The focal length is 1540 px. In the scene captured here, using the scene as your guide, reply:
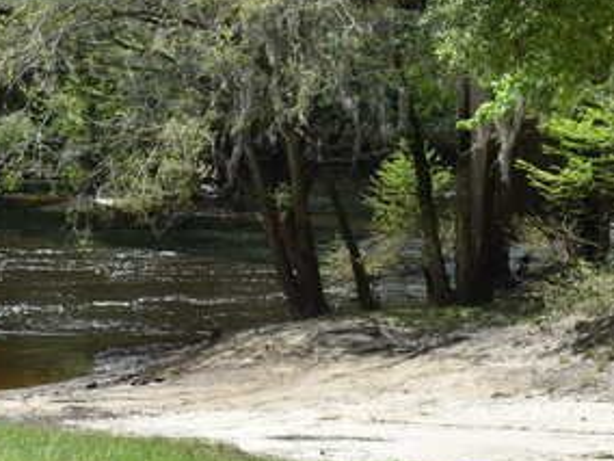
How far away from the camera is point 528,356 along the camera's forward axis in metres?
19.1

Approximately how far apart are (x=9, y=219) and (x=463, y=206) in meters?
26.6

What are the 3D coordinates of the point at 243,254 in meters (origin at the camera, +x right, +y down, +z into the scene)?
(-1.58, 0.59, 38.43)

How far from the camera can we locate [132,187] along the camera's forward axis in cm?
2134

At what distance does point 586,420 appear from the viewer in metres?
15.8

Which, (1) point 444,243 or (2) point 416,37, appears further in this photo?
(1) point 444,243

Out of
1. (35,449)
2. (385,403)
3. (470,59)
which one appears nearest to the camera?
(35,449)

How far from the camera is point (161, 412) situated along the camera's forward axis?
17783 mm

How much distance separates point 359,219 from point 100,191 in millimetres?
22040

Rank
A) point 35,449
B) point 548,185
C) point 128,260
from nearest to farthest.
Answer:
point 35,449 < point 548,185 < point 128,260

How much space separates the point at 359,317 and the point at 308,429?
740 centimetres

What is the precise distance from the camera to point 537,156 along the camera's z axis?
83.7 ft

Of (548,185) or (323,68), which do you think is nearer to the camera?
(323,68)

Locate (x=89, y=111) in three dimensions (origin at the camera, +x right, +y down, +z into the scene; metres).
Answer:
(-3.30, -1.81, 23.37)

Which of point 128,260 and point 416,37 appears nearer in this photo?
point 416,37

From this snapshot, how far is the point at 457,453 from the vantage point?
12990 millimetres

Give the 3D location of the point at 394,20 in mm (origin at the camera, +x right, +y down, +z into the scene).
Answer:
(1175, -2837, 21253)

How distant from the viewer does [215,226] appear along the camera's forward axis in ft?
148

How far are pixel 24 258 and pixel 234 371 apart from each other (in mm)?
17955

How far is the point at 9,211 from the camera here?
5112 centimetres

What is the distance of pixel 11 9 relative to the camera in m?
23.3

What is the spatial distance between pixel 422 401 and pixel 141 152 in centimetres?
625

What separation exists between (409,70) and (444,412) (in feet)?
20.0
